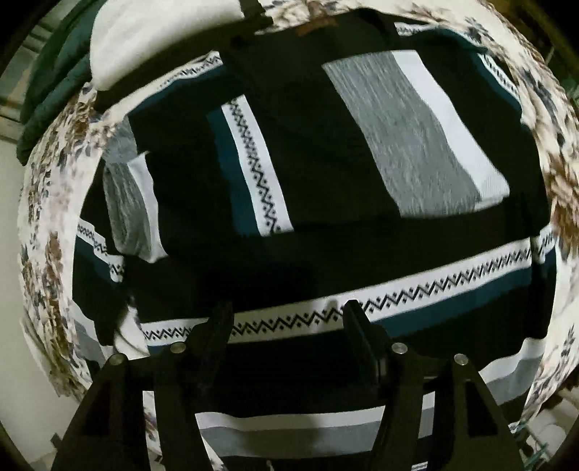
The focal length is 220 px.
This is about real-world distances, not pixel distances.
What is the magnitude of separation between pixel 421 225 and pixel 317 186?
8.6 centimetres

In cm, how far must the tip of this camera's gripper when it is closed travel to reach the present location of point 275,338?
5.6

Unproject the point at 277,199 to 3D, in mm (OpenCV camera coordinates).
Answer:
(-7, -36, 171)

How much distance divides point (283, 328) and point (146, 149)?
0.787 ft

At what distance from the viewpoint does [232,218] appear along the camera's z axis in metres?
0.180

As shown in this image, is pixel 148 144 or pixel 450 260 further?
pixel 148 144

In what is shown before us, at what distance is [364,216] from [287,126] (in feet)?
0.329

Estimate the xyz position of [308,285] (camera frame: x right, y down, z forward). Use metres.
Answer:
(0.017, 0.030, 0.164)

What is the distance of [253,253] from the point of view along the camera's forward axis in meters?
0.175

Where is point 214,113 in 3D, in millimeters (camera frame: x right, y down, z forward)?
(-73, -135, 190)

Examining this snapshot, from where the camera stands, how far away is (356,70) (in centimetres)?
15.8

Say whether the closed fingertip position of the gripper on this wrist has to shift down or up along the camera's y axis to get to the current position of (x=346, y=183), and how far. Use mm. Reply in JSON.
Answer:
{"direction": "up", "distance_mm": 83}

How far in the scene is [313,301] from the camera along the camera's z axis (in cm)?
16.3

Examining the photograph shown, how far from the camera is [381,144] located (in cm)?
15.4

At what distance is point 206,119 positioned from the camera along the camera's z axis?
0.192 meters

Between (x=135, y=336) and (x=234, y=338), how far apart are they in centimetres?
15.9

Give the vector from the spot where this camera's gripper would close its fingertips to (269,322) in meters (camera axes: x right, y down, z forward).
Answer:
(-0.015, 0.025, 0.041)

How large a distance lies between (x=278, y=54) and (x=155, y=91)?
170 mm

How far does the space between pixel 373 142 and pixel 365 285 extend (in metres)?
0.113

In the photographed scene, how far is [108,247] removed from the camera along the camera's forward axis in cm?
20.3

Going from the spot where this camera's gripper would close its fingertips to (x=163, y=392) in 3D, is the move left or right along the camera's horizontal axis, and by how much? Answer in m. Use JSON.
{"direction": "left", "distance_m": 0.040}

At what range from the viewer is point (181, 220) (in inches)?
7.49

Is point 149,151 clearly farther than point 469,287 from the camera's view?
Yes

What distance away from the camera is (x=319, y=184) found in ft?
0.539
